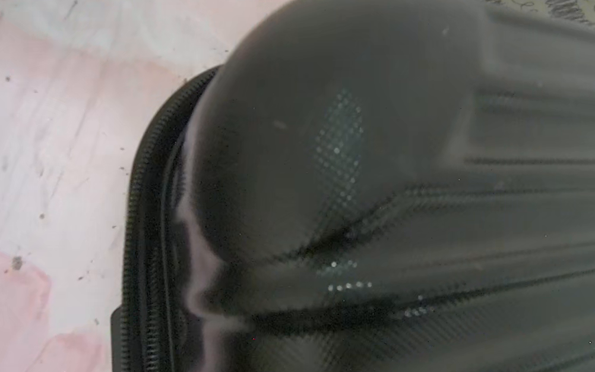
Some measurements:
How far is pixel <51, 80> away from pixel <130, 80>? Give it in cm.
~3.6 cm
Pixel <114, 78> is how far from the camera? Give it in cm.
~26.1 cm
Now find how far pixel <115, 121> is from pixel <50, 272>. Give it in cm.
~8.3 cm
Need depth of pixel <214, 54> from the camera. Give it in cm.
~28.2 cm
If I drew a straight line from pixel <114, 78> to pixel <214, 54>, how long would it be? Give it in cm.
~5.8 cm
